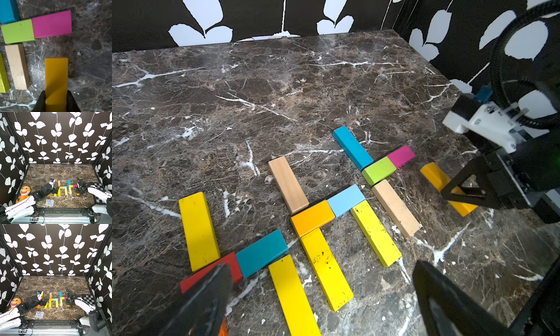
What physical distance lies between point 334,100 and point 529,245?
44.9 cm

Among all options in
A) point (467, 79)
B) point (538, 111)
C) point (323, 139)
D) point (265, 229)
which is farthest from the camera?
point (467, 79)

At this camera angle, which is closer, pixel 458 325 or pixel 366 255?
pixel 458 325

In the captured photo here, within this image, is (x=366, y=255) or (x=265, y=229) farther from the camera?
(x=366, y=255)

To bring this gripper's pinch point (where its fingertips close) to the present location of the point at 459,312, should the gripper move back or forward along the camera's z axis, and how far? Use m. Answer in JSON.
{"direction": "back", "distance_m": 0.026}

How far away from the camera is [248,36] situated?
489mm

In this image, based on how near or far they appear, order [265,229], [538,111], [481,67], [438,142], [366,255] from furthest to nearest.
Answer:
1. [481,67]
2. [538,111]
3. [438,142]
4. [366,255]
5. [265,229]

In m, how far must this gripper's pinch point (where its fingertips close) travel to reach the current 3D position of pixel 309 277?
0.178

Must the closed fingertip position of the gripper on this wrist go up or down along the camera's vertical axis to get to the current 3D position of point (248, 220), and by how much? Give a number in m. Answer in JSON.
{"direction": "down", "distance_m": 0.022}

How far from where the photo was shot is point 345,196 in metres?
0.306

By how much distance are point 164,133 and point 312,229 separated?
284 millimetres

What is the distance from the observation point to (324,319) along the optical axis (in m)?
0.233

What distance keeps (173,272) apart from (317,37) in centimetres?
61.0

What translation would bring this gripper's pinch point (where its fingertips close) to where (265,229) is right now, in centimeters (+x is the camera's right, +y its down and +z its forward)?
(-9.3, 3.3, 16.5)

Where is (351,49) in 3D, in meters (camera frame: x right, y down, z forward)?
(0.044, -0.334, 0.566)

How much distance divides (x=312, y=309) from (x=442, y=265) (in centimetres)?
20.8

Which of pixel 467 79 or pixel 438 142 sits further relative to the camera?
pixel 467 79

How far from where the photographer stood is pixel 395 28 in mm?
743

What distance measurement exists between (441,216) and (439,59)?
1.866 ft

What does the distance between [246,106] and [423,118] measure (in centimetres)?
40.9

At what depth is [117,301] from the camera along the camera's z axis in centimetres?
18.5

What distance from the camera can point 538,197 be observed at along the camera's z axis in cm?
23.2

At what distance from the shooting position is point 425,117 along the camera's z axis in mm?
488

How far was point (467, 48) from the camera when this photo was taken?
61.1 cm

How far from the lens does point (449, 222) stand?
13.94 inches

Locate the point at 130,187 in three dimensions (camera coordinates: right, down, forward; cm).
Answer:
(-28.6, 2.6, 23.7)

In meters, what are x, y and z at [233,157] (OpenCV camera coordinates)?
(-0.173, -0.017, 0.299)
